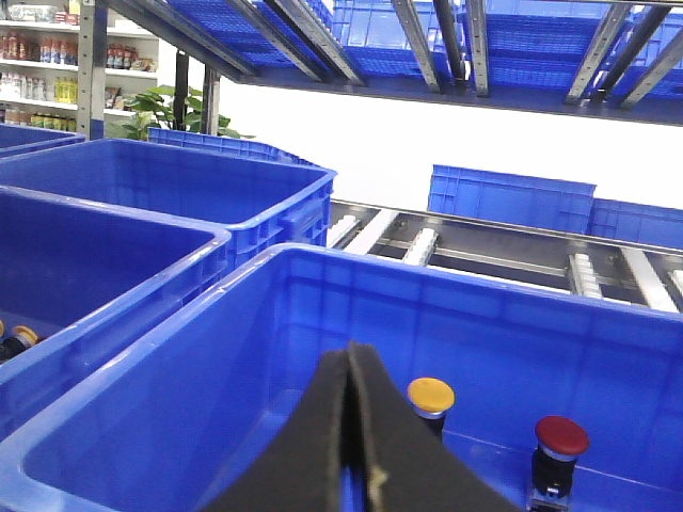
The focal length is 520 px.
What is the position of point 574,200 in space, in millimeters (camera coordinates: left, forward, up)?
(-615, 1377, 114)

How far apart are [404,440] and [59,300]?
61.9cm

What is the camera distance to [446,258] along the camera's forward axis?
1117mm

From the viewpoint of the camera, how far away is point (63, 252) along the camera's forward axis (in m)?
0.58

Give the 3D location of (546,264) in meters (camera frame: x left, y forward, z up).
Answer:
(-0.428, 1.084, -0.041)

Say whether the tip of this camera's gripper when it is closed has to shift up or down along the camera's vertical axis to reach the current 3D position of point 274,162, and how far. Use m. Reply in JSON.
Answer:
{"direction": "up", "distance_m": 0.160}

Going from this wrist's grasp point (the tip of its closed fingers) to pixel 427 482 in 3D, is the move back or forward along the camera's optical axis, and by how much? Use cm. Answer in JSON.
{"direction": "back", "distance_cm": 5.0}

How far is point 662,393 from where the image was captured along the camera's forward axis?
1.402 ft

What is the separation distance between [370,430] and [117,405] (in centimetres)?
26.5

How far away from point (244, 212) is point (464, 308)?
0.50 meters

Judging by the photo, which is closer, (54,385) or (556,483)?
(54,385)

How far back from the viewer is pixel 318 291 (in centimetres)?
49.9

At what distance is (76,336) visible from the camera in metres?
0.34

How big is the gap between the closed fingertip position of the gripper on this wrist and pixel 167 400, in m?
0.27

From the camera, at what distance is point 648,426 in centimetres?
43.9

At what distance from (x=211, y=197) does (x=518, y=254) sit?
63.3cm

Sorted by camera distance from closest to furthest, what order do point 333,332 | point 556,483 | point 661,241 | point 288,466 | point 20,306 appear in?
point 288,466 < point 556,483 < point 333,332 < point 20,306 < point 661,241

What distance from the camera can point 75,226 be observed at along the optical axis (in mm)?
560

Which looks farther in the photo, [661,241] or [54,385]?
[661,241]

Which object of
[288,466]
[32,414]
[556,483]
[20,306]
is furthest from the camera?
[20,306]

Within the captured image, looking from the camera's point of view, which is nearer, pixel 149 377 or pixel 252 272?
pixel 149 377

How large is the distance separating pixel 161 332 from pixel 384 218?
79.1cm

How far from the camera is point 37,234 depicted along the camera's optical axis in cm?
57.8

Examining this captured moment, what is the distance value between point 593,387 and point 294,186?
0.52m

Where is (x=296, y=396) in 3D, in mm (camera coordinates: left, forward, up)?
(43, 536, -155)

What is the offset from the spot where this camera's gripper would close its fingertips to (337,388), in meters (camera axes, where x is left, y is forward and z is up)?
(0.003, -0.023, 0.006)

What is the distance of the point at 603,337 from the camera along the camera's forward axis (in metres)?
0.43
